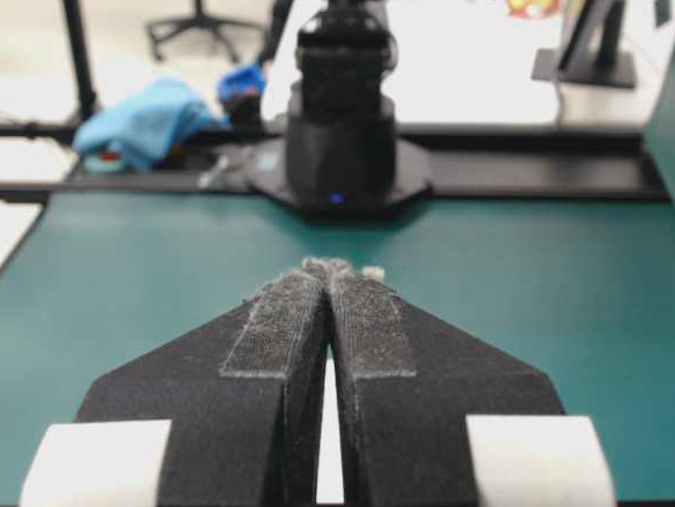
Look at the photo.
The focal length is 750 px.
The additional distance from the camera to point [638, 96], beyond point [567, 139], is 23.9 centimetres.
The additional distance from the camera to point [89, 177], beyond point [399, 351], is 73.6 centimetres.
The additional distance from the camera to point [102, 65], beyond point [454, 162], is 233.3 centimetres.
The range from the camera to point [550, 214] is 79.1 centimetres.
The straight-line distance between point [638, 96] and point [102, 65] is 259.1 centimetres.
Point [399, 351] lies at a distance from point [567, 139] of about 88.4 centimetres.
